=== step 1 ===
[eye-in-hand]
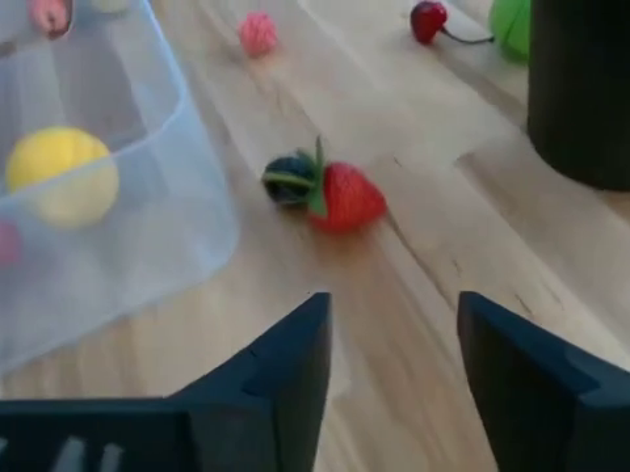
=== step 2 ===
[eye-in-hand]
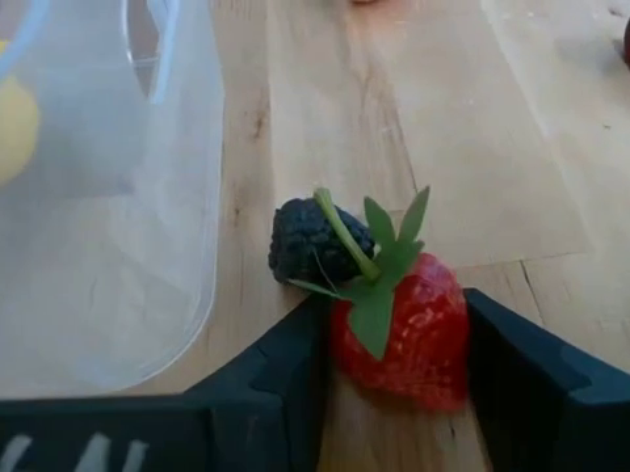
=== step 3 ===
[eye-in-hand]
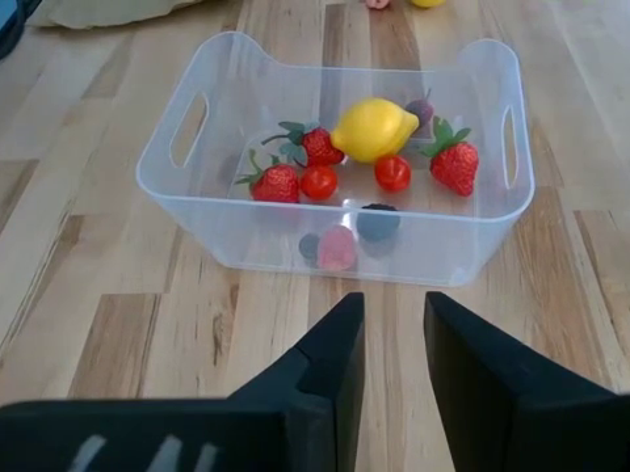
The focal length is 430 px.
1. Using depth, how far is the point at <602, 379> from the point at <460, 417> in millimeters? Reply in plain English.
I get 194 mm.
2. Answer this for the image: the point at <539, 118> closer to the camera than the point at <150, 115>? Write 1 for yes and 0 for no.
1
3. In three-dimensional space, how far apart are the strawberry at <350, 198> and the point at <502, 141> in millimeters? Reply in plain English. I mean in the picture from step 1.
roughly 95 mm
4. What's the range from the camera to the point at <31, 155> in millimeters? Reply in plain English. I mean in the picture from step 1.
Approximately 202 mm.
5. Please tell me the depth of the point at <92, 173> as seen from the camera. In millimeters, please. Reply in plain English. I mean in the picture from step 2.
Close to 134 mm.
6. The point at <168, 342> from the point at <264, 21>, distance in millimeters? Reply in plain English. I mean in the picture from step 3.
Approximately 329 mm.
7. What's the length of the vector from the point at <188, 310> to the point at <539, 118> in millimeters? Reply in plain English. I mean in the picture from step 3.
295 mm
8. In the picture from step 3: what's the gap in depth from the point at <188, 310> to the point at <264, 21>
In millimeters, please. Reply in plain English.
I'd say 165 mm.
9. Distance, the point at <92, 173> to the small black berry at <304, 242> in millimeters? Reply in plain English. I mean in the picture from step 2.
Just about 75 mm.
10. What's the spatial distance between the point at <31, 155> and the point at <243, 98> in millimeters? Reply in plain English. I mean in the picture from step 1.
They're about 119 mm apart.
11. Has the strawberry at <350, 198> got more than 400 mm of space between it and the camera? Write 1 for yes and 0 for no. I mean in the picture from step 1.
0
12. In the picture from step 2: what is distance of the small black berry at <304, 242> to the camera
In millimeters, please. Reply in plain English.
Around 99 mm.
